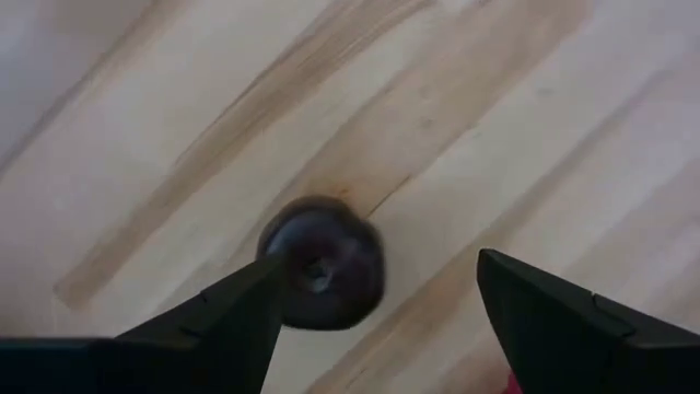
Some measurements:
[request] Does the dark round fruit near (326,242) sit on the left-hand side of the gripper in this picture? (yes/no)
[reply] yes
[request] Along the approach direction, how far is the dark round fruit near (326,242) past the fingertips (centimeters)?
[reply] 2.3
